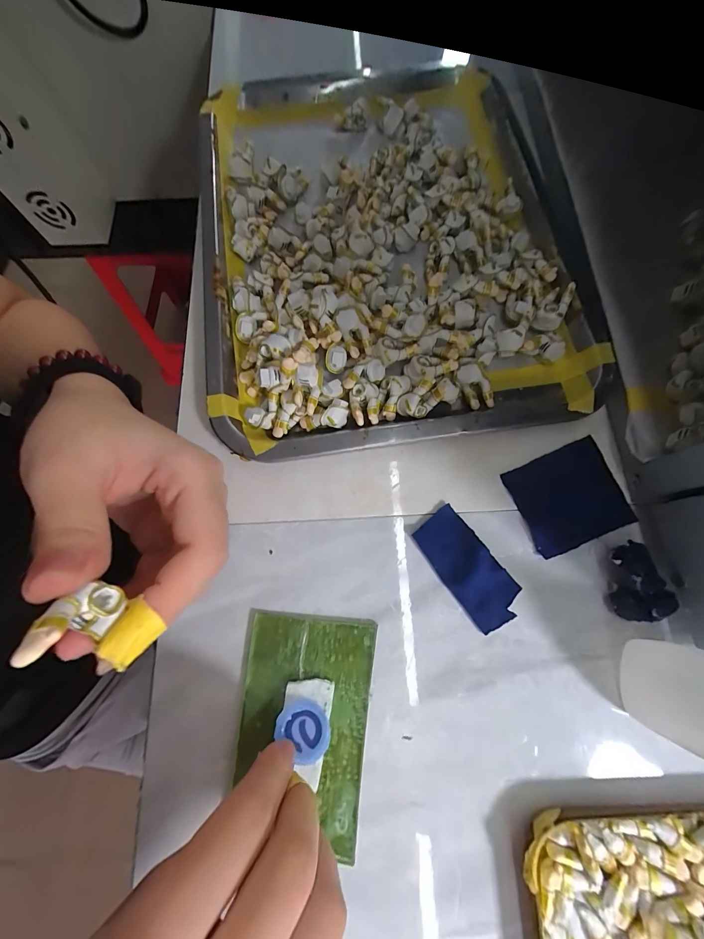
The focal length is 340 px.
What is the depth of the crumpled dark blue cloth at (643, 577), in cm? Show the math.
Opposite edges: (641, 543), (641, 622)
Real size ≈ 4.4 cm
Size in pixels = 622 - 543 = 79 px
Depth = focal length · real size / size in pixels = 340 · 4.4 / 79 = 18.9 cm
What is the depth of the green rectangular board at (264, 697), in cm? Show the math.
Opposite edges: (366, 620), (342, 864)
Real size ≈ 13.0 cm
Size in pixels = √((366 - 342)² + (864 - 620)²) = 245 px
Depth = focal length · real size / size in pixels = 340 · 13.0 / 245 = 18.0 cm
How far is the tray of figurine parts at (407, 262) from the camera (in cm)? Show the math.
Opposite edges: (205, 349), (613, 351)
Real size ≈ 31.3 cm
Size in pixels = √((613 - 205)² + (351 - 349)²) = 408 px
Depth = focal length · real size / size in pixels = 340 · 31.3 / 408 = 26.1 cm
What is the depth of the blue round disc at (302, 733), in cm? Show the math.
Opposite edges: (301, 697), (301, 765)
Real size ≈ 3.4 cm
Size in pixels = 765 - 697 = 68 px
Depth = focal length · real size / size in pixels = 340 · 3.4 / 68 = 17.0 cm
